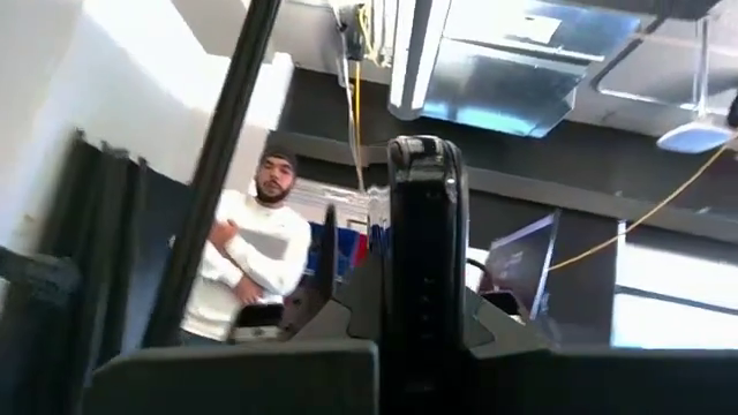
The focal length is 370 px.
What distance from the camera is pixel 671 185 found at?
2.916 m

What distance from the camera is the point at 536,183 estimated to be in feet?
9.902

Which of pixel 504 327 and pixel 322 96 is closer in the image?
pixel 504 327

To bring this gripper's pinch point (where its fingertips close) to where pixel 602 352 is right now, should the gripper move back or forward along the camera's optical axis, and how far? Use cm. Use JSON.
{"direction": "back", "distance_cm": 7.4}

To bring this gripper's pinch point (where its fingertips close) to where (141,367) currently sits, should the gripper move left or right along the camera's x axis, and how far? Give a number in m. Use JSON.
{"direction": "left", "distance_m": 0.032}

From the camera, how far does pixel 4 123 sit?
85.31 inches

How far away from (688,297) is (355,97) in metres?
2.978

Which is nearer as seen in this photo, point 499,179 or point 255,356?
point 255,356

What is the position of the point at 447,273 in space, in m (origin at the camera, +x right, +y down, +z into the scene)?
(0.014, 0.011, 0.065)

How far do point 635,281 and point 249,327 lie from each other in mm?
3310

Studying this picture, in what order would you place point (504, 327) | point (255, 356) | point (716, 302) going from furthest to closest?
point (716, 302), point (504, 327), point (255, 356)

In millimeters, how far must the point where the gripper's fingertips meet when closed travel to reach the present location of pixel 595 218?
3324

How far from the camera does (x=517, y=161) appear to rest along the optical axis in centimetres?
307.1

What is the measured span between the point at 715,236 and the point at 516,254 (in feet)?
9.435

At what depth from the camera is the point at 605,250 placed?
9.285 ft

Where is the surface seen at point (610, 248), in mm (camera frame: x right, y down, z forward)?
(1847, 305, 2832)

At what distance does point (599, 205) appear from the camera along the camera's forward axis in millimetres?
2923

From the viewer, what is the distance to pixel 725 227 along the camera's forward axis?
279.8 cm

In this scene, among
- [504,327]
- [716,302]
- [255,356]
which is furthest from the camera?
[716,302]

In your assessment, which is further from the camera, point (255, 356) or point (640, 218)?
point (640, 218)

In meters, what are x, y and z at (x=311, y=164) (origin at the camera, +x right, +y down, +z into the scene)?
(-0.471, -0.362, 3.035)

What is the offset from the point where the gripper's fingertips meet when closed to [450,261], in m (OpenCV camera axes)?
(0.004, -0.009, -0.044)

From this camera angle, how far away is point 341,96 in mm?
3143

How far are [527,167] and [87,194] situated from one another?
11.330 feet

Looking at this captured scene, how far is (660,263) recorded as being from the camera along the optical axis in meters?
2.803

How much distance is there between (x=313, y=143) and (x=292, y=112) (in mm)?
348

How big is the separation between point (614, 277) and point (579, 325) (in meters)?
0.461
